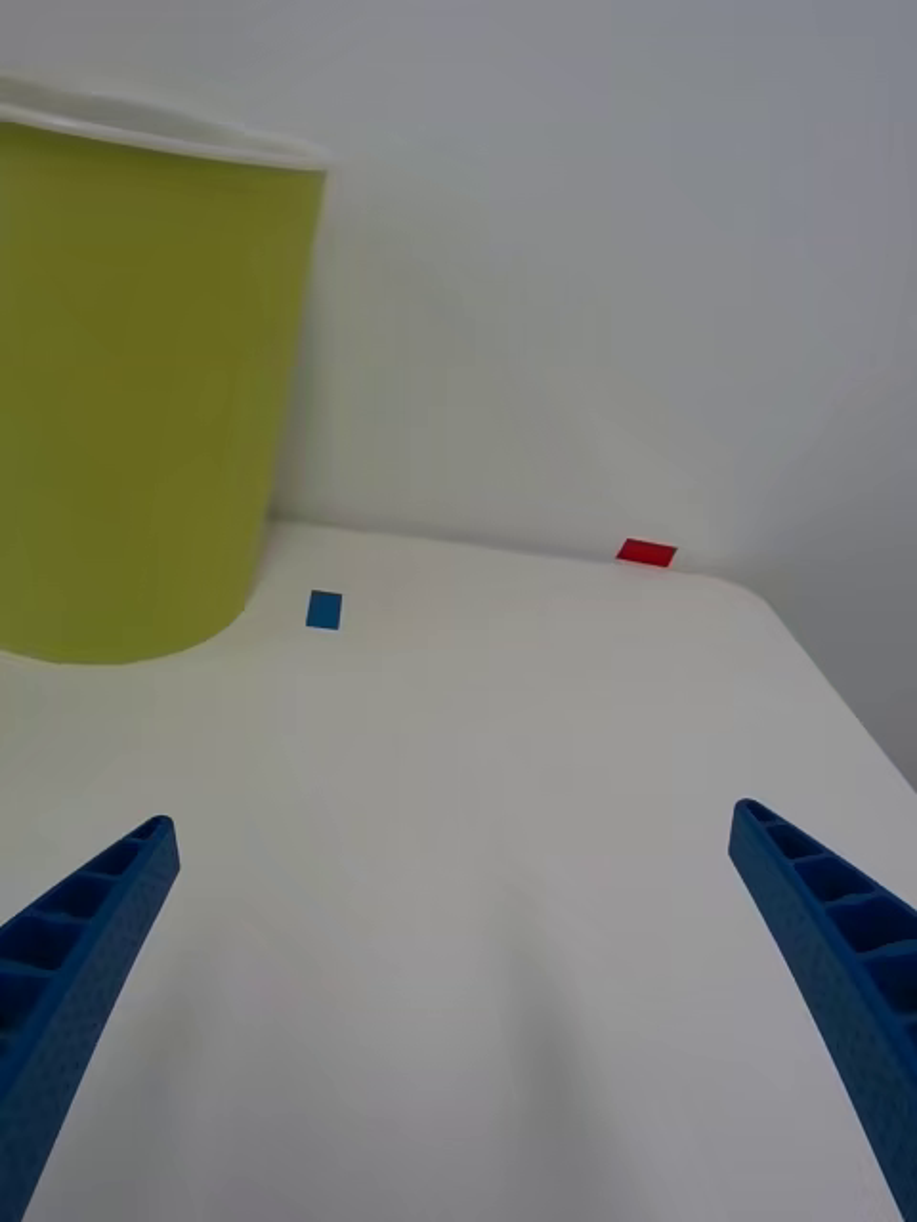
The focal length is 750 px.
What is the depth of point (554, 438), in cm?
52.1
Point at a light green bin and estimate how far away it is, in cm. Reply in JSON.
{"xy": [136, 380], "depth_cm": 29.2}
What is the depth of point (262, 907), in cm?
28.0
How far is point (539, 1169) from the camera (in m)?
0.23
